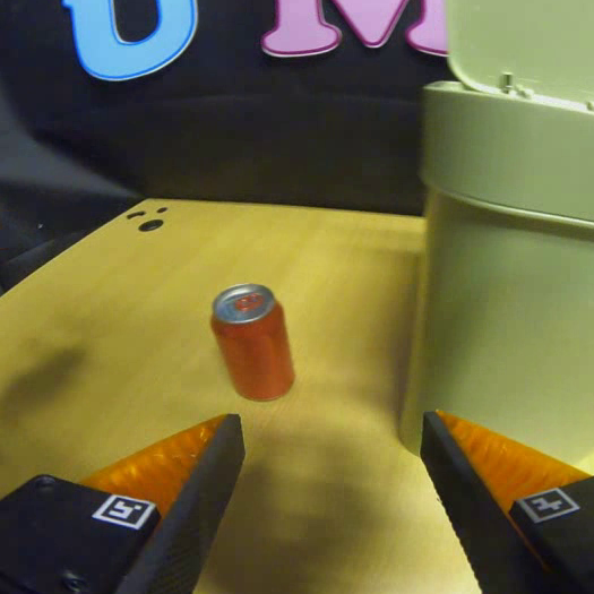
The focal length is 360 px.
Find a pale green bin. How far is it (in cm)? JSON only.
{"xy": [564, 302], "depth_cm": 12.9}
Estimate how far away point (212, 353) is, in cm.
39.0
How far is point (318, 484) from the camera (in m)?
0.25
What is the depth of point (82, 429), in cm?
28.4
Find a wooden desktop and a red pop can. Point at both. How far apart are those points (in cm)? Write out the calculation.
Wooden desktop: at (110, 358), depth: about 37.8 cm
Red pop can: at (252, 343), depth: about 28.5 cm
Offset in the image plane: about 21.3 cm
Depth offset = 37.8 - 28.5 = 9.3 cm
Total distance = sqrt(offset in the image plane^2 + depth offset^2) = sqrt(21.3^2 + 9.3^2) = 23.2 cm
